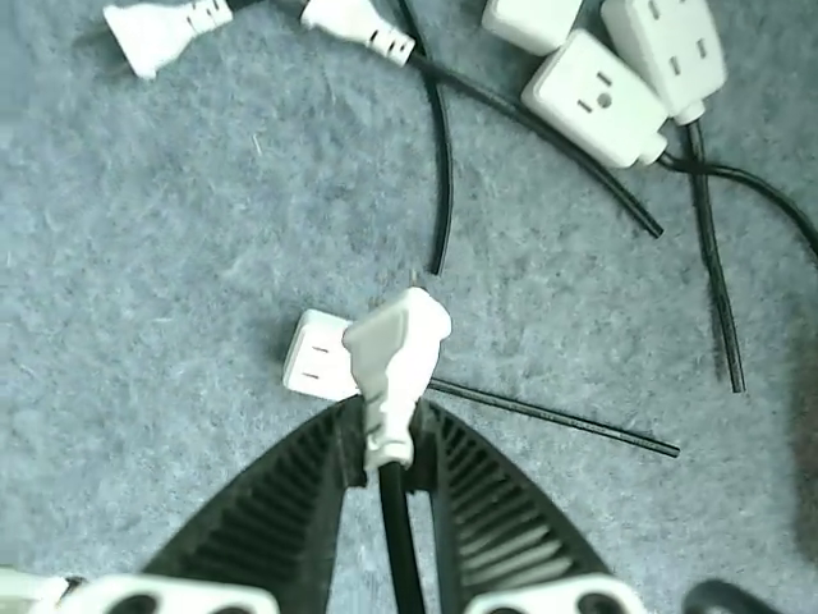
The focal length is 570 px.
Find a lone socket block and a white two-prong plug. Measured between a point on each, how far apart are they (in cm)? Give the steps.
Lone socket block: at (309, 362), depth: about 22.2 cm
White two-prong plug: at (399, 335), depth: about 11.6 cm
Offset in the image plane: about 4.2 cm
Depth offset = 22.2 - 11.6 = 10.6 cm
Straight-line distance = sqrt(offset in the image plane^2 + depth offset^2) = sqrt(4.2^2 + 10.6^2) = 11.4 cm
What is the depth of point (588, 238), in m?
0.25
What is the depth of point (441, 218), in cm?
23.4
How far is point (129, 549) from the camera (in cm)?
25.3
